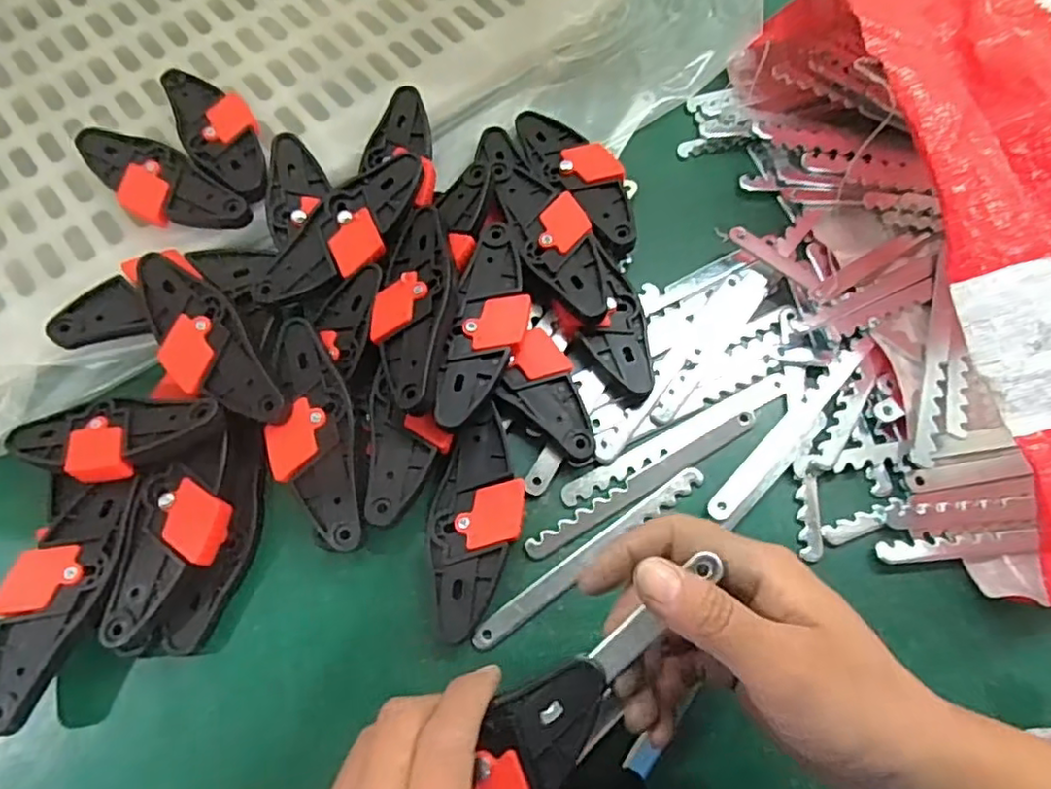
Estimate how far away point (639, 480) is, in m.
0.351
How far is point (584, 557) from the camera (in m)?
0.338
